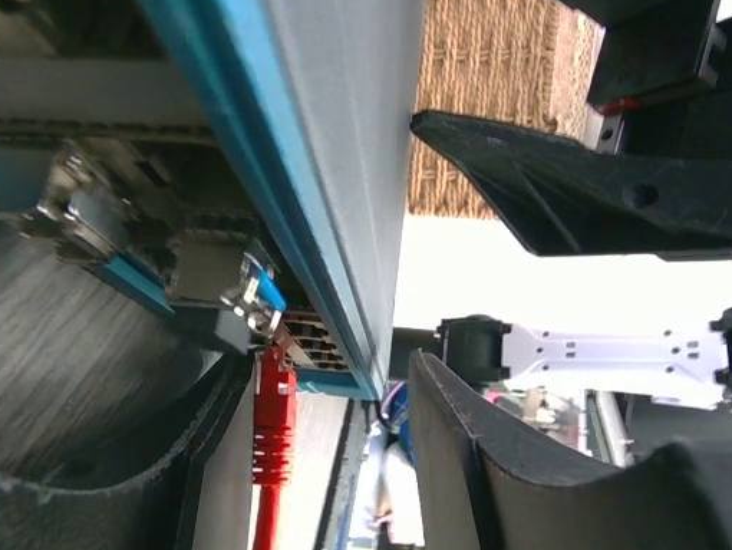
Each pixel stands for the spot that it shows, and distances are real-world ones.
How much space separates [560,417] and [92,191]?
1.246 meters

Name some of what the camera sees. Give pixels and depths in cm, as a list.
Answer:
- red plug (273, 408): 12.8 cm

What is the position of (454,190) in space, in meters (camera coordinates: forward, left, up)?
(0.432, -0.067, 0.064)

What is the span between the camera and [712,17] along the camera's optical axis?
210 millimetres

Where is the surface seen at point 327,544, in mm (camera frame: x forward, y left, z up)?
(404, 28, -197)

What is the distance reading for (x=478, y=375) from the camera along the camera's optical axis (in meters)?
0.583

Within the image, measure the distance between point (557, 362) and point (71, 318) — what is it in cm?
53.4

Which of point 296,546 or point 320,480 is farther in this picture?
point 320,480

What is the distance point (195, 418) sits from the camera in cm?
9.3

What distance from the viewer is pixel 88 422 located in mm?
95

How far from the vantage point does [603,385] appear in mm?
557

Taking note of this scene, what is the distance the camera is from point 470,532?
0.252ft

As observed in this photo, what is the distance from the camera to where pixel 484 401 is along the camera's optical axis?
0.105m

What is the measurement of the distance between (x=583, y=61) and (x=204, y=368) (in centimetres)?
37.2

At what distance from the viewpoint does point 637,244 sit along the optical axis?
200 millimetres

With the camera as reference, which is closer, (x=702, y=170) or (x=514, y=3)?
(x=702, y=170)

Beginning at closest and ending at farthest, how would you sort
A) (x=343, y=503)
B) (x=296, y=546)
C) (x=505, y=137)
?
(x=505, y=137)
(x=296, y=546)
(x=343, y=503)
